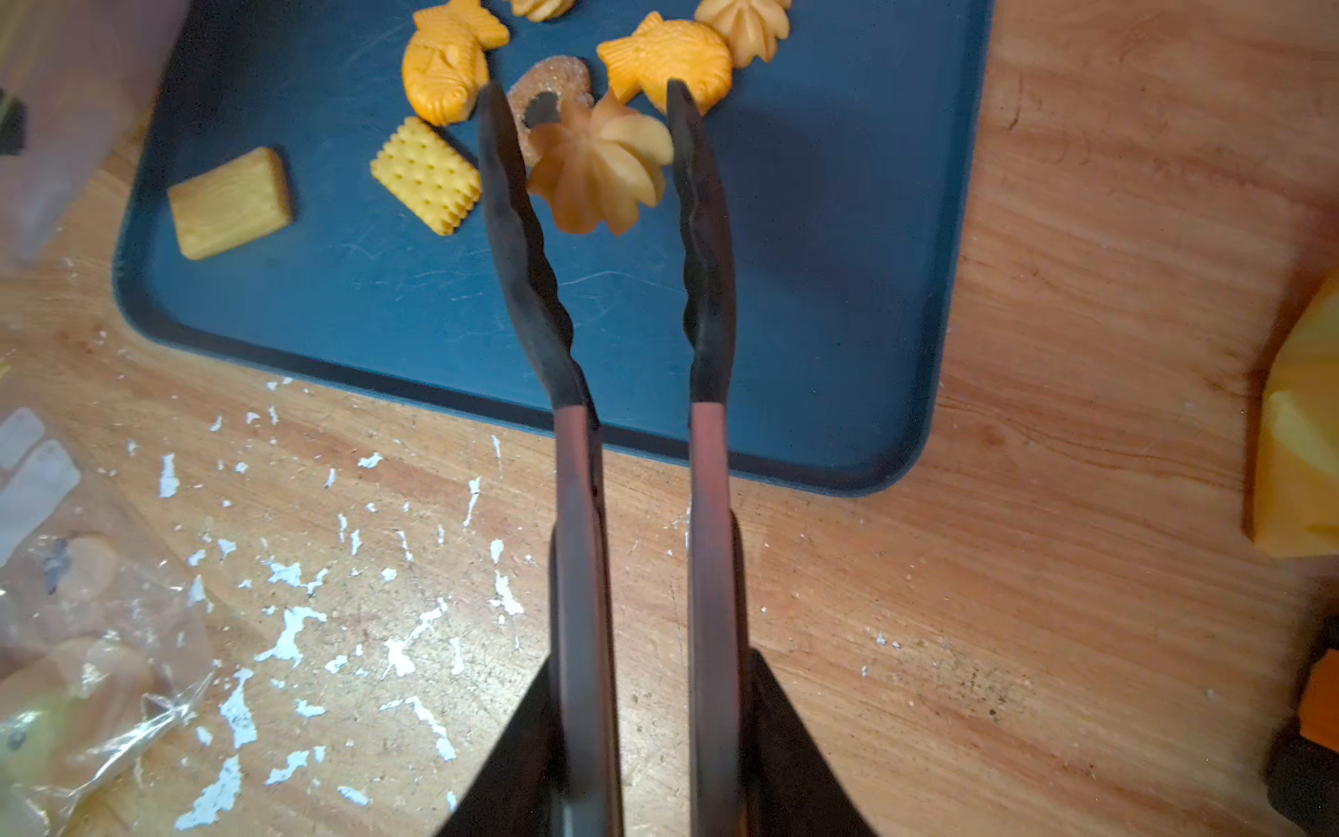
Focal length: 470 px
<question>If a zoomed-in crop is centered on the yellow rectangular cookie near (x=434, y=181) and I want it on the fish near (x=681, y=50) instead, which way do I slide the crop, left or right?</question>
<answer>Right</answer>
<question>Of two statements, 'the yellow rectangular cookie near (x=434, y=181) is left of the centre' and 'the yellow rectangular cookie near (x=434, y=181) is right of the centre', which is false, the first or the second?</question>
<answer>The second</answer>
<question>If the picture were flipped upside down, would the fish near (x=681, y=50) be above the yellow rectangular cookie near (x=434, y=181)?</question>
<answer>No</answer>
